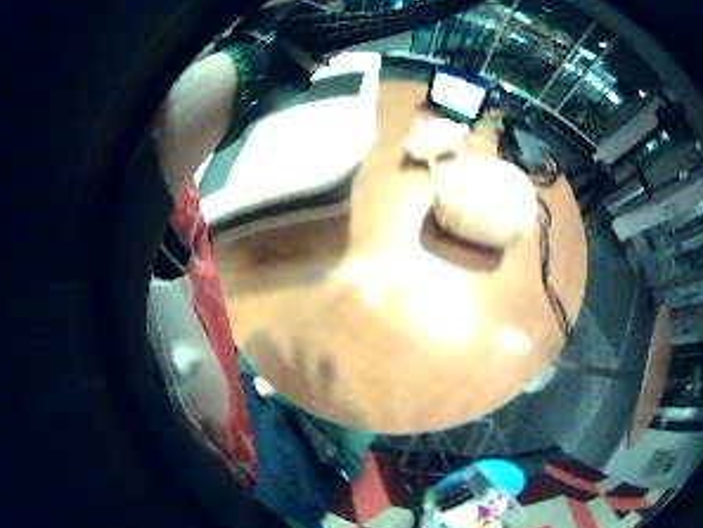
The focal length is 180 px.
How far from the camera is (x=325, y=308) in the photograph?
0.757 feet

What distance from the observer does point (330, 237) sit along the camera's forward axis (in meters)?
0.26

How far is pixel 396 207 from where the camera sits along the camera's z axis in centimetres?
24.6

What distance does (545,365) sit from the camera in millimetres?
132

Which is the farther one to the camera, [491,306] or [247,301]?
[247,301]

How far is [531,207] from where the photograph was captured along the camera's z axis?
0.13 m

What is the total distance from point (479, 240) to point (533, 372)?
214 mm

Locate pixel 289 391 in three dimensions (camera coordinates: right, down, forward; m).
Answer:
(-0.094, 0.172, 0.212)

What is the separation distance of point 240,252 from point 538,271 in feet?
1.58

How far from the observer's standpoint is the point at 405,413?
6.70 inches

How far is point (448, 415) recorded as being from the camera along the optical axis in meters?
0.15

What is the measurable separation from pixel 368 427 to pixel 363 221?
0.28 meters

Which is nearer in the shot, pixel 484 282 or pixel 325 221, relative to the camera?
pixel 484 282

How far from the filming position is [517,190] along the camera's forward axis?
131mm

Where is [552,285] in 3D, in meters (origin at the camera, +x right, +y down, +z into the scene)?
(0.298, 0.033, 0.157)

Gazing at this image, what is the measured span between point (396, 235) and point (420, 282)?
0.235 ft

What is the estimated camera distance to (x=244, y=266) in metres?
0.28

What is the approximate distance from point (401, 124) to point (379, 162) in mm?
123

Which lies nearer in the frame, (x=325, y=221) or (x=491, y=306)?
(x=491, y=306)

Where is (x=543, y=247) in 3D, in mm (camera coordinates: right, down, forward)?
(296, -29, 176)

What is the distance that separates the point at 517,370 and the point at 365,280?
0.24 m
